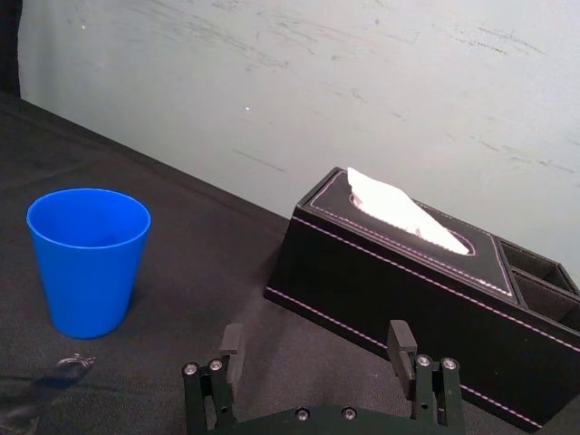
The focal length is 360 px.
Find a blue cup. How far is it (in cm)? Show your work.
Position in the image: (89, 231)
Opposite edges: (81, 189), (115, 327)
Size in the image = √((115 - 81)² + (327 - 189)²) = 142 px
Physical size ≈ 9.4 cm
Depth = focal length · physical size / size in the image = 360 · 9.4 / 142 = 23.8 cm
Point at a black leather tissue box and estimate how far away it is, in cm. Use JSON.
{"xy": [496, 308], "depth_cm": 24.5}
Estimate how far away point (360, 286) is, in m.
0.277
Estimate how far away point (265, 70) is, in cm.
64.2
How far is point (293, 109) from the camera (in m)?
0.652
